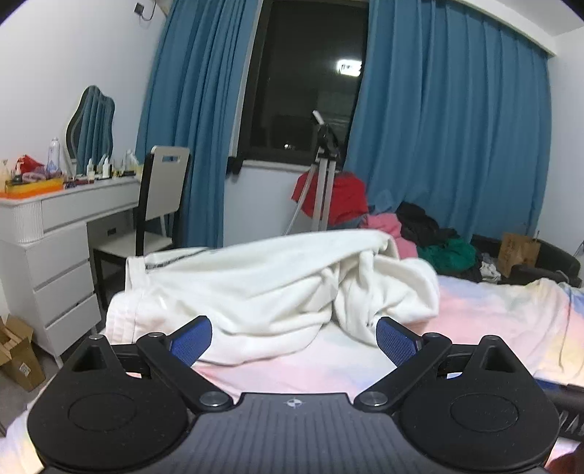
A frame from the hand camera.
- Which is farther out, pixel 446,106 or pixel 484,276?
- Looks like pixel 446,106.
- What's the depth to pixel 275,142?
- I'd estimate 1.87 m.
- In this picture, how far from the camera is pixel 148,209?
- Approximately 1.18 m.
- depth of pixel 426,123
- That's 1.55 m.
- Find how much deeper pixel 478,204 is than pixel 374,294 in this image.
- I'd say 1.08 m.
